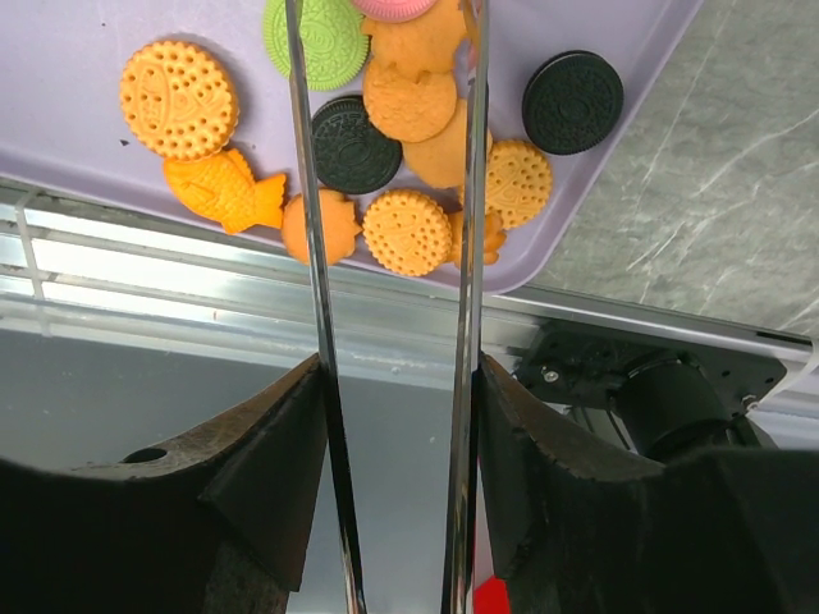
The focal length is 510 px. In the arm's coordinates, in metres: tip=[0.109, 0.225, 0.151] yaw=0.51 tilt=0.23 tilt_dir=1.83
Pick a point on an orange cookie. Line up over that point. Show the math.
Orange cookie: pixel (407, 233)
Where the gripper would land: (396, 188)
Gap right in the image ≈ 0.005 m
Gap up in the image ≈ -0.022 m
Image right, in the arm's axes = (cos(yaw), sin(yaw)) = (cos(0.51), sin(0.51)) = (0.873, 0.488)
Image up, in the arm's axes = (-sin(yaw), cos(yaw)) = (-0.488, 0.873)
Move = gap right × image right + gap up × image up = 0.005 × (0.873, 0.488) + (-0.022) × (-0.488, 0.873) = (0.015, -0.017) m
Target = tip + move = (0.109, 0.225) + (0.015, -0.017) = (0.124, 0.208) m
Length of the move = √(0.015² + (-0.017)²) = 0.023 m
Already lined up (within 0.02 m)? 0.023 ≥ 0.02, so no
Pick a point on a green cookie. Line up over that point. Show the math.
Green cookie: pixel (337, 47)
Where the gripper would land: (396, 188)
Gap right in the image ≈ -0.024 m
Gap up in the image ≈ 0.062 m
Image right, in the arm's axes = (cos(yaw), sin(yaw)) = (cos(0.51), sin(0.51)) = (0.873, 0.488)
Image up, in the arm's axes = (-sin(yaw), cos(yaw)) = (-0.488, 0.873)
Move = gap right × image right + gap up × image up = -0.024 × (0.873, 0.488) + 0.062 × (-0.488, 0.873) = (-0.051, 0.042) m
Target = tip + move = (0.109, 0.225) + (-0.051, 0.042) = (0.058, 0.267) m
Length of the move = √((-0.051)² + 0.042²) = 0.066 m
Already lined up (within 0.02 m)? 0.066 ≥ 0.02, so no
